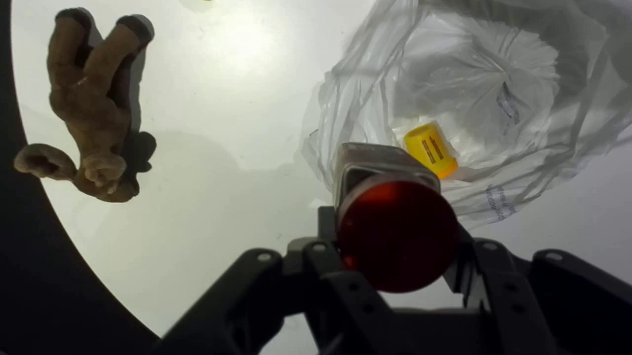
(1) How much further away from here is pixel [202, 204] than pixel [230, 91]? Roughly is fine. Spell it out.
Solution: seven centimetres
